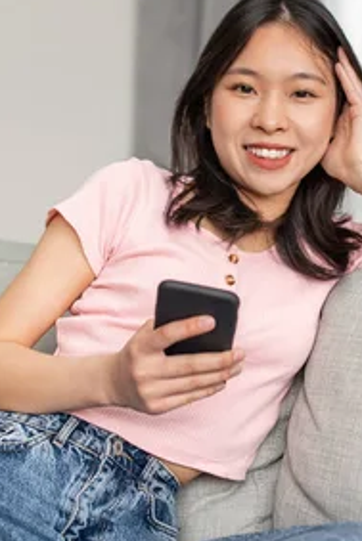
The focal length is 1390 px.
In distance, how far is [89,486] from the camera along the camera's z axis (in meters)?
1.58

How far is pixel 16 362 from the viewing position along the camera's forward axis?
5.26ft

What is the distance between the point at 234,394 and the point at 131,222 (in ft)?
0.82

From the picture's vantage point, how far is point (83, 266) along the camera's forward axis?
172 cm

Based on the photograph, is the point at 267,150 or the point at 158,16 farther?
the point at 158,16

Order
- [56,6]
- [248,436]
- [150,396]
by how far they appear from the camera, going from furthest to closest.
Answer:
[56,6] > [248,436] > [150,396]

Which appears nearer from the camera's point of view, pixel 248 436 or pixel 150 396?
pixel 150 396

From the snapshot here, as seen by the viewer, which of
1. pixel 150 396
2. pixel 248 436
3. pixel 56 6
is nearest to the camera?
pixel 150 396

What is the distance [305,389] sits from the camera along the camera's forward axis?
1.73 meters

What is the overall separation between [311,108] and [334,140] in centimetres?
10

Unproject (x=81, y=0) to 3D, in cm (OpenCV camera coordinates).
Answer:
(-32, -87, 447)

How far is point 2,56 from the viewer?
14.3ft

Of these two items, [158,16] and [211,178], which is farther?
[158,16]

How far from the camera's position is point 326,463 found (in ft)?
5.34

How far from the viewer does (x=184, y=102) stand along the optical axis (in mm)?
1852

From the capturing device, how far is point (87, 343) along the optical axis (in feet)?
5.63

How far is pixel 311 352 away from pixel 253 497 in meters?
0.20

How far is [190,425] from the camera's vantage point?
1.70 m

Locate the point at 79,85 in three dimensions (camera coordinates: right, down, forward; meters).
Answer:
(-0.33, -0.60, 4.48)

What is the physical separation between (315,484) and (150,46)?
3069mm

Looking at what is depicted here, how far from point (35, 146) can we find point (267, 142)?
9.02 ft

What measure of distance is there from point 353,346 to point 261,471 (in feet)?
0.73

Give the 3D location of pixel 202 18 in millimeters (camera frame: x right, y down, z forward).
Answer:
(69, -833, 4563)
